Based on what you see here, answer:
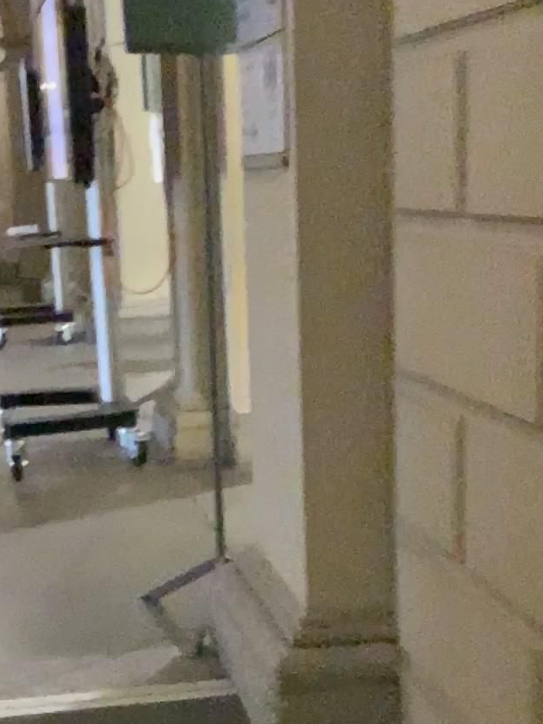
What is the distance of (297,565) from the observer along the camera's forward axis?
2737 millimetres

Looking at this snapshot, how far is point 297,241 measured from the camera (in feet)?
8.62

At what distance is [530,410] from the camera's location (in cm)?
196

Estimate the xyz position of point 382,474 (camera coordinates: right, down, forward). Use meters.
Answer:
(0.21, 0.22, 2.68)

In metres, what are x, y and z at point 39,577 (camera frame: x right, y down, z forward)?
(-0.67, 0.63, 3.95)

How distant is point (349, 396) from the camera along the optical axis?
2.63 meters

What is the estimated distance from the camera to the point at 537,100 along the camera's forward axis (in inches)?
73.5

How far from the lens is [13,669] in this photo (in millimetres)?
3253

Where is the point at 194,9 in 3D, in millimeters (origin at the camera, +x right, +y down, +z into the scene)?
(-189, -845, 3421)

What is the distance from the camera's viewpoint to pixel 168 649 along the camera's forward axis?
3.35 m

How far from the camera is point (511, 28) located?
6.36 ft

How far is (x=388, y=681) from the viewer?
8.91 feet
